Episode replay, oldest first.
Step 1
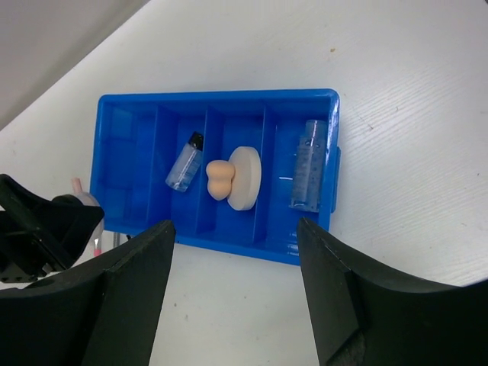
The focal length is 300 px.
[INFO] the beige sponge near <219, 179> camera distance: 40.8 cm
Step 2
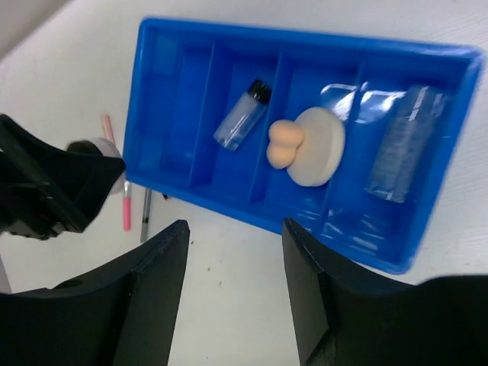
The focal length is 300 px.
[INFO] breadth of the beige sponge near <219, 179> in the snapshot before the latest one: 3.2 cm
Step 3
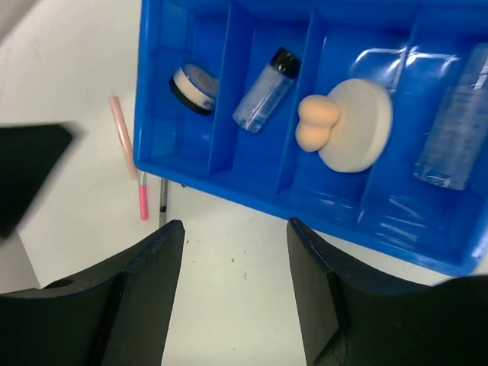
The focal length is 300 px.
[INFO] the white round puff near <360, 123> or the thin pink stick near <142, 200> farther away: The thin pink stick
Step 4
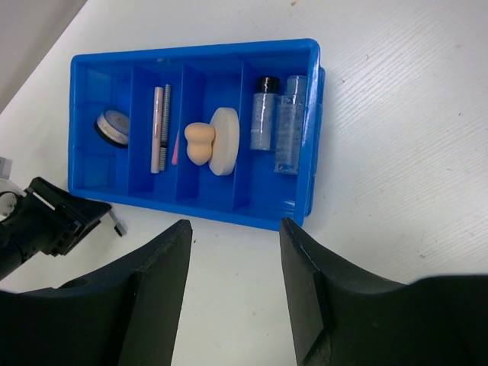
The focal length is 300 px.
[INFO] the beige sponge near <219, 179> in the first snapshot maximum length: 5.5 cm
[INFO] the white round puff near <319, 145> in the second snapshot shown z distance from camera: 31.4 cm
